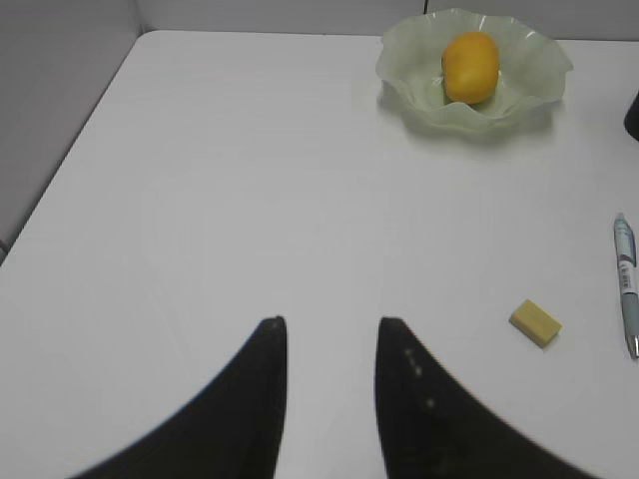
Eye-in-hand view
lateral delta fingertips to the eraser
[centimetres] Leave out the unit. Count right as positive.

+15.9

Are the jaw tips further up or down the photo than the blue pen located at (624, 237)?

Down

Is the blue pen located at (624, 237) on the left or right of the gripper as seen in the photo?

right

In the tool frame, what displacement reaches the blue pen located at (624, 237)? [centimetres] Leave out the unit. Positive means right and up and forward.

[+26.4, -9.3, +30.6]

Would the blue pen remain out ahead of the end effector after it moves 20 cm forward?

Yes

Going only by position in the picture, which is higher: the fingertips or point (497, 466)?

The fingertips

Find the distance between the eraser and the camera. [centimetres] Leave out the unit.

38.2

